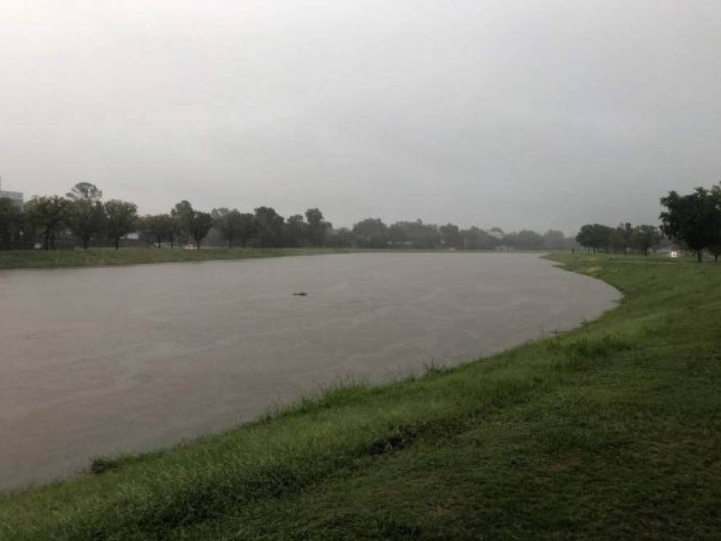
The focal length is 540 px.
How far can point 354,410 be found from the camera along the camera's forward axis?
8403 mm

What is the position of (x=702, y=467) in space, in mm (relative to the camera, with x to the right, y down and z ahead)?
(2893, 1668, 4530)

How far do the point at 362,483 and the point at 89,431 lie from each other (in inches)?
264

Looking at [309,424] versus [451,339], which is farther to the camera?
[451,339]

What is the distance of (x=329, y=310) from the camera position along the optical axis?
2518 centimetres

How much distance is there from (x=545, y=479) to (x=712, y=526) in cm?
115

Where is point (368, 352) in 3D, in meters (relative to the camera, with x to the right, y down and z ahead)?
(0.24, 2.40, 15.59)

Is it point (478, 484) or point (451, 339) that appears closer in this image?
point (478, 484)

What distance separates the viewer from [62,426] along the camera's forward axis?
9.52 metres

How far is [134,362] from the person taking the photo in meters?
14.6

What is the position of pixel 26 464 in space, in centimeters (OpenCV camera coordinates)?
(-495, 288, 796)

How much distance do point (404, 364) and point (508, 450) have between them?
910cm

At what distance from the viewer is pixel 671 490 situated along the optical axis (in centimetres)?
414

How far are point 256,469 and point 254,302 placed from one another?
2374cm

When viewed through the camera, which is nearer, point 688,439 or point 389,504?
point 389,504

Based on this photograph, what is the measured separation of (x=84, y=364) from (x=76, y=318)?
9201 millimetres

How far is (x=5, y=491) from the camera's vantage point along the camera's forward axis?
7.08m

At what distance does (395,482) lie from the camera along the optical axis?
14.8ft

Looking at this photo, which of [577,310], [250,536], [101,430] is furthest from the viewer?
[577,310]

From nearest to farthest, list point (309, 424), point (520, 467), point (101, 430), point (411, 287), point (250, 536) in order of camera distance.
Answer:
point (250, 536), point (520, 467), point (309, 424), point (101, 430), point (411, 287)

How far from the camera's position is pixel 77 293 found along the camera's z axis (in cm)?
3206

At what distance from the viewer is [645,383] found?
24.5ft

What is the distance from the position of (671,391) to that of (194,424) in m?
7.53
